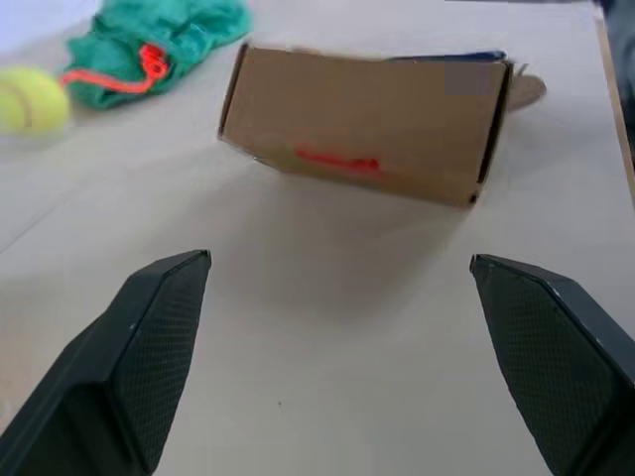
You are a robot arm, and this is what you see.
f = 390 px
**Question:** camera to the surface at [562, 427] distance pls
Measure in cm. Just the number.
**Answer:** 6.6

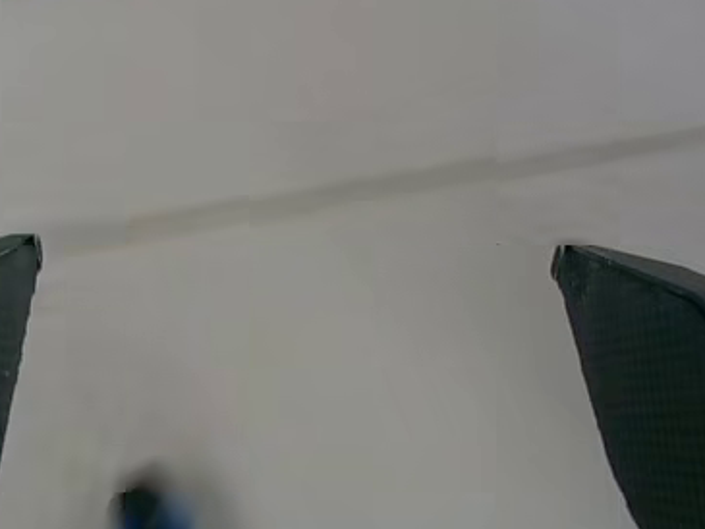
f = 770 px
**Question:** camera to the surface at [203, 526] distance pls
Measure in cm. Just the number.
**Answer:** 17.3

